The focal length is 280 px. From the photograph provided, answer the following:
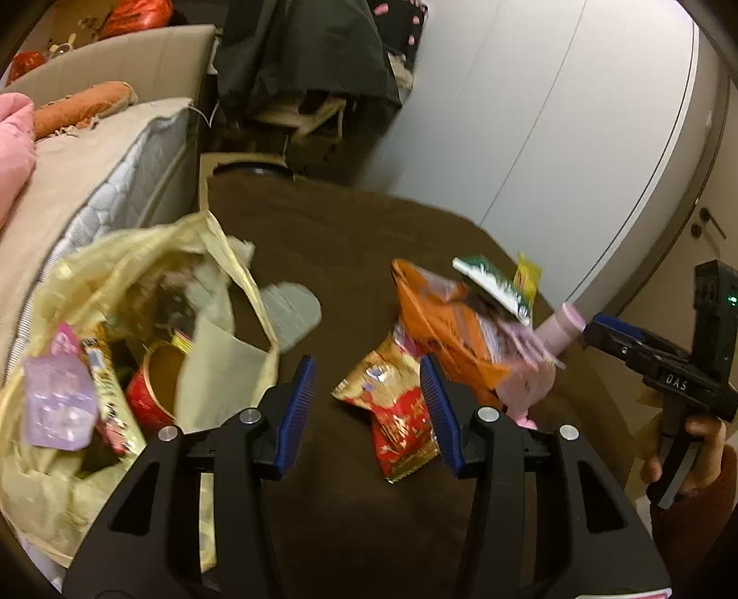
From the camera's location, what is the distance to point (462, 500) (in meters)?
0.152

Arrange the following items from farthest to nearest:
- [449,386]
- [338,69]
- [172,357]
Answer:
1. [338,69]
2. [172,357]
3. [449,386]

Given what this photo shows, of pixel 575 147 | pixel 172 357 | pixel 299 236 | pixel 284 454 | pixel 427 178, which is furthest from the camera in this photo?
pixel 427 178

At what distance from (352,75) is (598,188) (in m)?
0.796

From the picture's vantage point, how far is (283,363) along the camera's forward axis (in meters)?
0.185

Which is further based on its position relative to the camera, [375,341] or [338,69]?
[338,69]

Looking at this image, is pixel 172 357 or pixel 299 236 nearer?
pixel 172 357

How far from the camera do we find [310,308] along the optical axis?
0.227 metres

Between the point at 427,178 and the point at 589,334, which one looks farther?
the point at 427,178

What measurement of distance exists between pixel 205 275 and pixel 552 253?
2.430ft

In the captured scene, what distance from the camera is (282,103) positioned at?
0.826m

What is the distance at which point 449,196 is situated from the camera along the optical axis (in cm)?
96.2

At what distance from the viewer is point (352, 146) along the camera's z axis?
152.0 centimetres

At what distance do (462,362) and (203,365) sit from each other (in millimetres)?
159

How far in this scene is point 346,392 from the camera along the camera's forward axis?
0.547ft

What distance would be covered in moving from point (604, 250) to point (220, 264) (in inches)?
28.58

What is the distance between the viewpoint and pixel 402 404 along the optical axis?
0.525ft

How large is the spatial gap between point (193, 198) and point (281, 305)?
114.3 cm

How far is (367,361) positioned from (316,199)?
0.261m

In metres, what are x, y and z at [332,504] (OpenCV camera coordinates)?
(-0.019, 0.121, 0.129)

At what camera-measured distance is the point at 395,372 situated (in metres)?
0.175

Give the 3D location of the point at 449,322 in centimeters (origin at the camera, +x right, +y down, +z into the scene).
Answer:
(6.0, 2.0, 19.6)

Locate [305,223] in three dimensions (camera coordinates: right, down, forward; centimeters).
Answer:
(-7.0, -8.4, 32.0)
